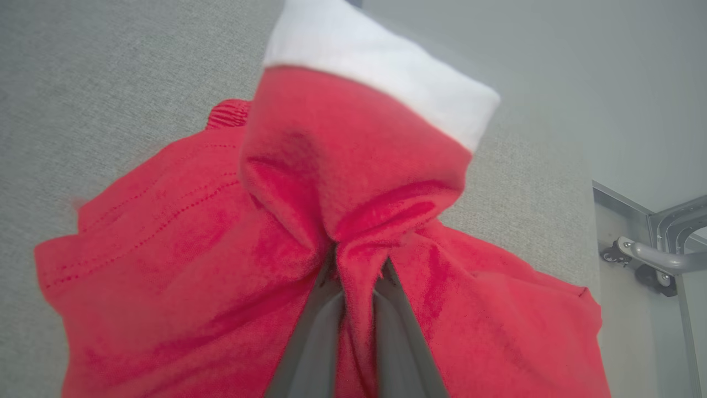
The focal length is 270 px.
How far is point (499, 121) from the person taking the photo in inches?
11.47

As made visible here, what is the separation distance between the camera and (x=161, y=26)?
0.712 ft

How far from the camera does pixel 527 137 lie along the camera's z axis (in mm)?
291

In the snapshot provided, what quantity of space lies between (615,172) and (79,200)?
85.0 cm

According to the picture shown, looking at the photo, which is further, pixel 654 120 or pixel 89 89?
pixel 654 120

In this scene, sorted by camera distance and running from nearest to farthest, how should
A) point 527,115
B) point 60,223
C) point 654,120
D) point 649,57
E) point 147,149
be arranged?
point 60,223 < point 147,149 < point 527,115 < point 649,57 < point 654,120

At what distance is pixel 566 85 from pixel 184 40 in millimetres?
590

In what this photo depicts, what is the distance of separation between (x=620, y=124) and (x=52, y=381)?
0.790m

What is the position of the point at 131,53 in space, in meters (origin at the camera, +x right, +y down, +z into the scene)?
(-0.168, -0.128, 0.197)

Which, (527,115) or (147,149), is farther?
(527,115)

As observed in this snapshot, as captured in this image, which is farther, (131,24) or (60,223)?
(131,24)

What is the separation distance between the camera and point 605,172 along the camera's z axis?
0.594 metres

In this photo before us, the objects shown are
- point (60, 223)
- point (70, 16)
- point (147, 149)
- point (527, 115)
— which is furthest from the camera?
point (527, 115)

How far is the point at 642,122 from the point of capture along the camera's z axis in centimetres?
47.1

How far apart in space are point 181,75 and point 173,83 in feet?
0.033

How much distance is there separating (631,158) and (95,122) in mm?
822

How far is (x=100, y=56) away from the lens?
0.189 meters

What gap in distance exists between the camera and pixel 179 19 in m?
0.227

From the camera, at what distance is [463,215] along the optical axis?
0.219 m

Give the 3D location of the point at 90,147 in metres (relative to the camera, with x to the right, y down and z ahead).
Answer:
(-0.162, -0.046, 0.162)

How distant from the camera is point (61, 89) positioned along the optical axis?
6.72 inches

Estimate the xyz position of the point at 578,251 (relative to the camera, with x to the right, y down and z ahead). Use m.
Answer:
(0.209, 0.026, 0.248)

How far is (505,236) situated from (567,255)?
7.1cm
